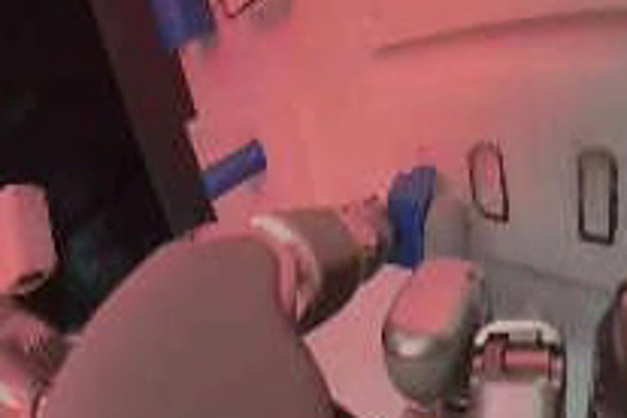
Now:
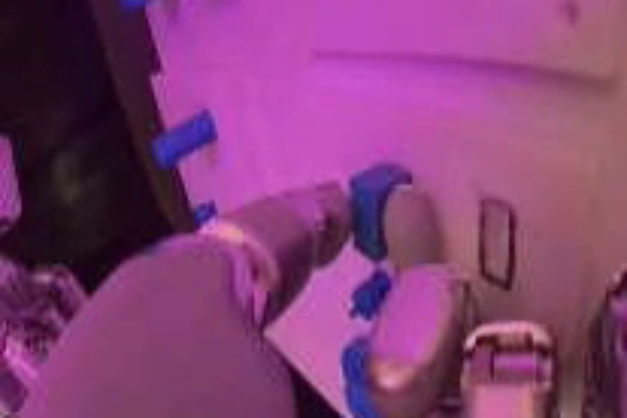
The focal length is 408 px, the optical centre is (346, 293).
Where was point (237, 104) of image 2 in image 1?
[286, 127]
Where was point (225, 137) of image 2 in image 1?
[273, 164]
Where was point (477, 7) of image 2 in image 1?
out of view
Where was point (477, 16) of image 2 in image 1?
out of view
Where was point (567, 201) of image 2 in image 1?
out of view
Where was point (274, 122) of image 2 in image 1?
[333, 137]
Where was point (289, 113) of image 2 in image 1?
[351, 122]
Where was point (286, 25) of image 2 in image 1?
[350, 28]
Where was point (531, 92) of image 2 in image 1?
[620, 36]
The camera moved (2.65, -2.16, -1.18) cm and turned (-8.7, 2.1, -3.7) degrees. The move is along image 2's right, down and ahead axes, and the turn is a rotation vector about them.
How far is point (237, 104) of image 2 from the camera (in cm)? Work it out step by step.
In image 1: (286, 127)
Lens distortion: too large to triangulate
Depth by eye ≈ 20.9 cm
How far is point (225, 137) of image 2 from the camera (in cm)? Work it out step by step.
In image 1: (273, 164)
Lens distortion: too large to triangulate
Depth by eye ≈ 24.0 cm
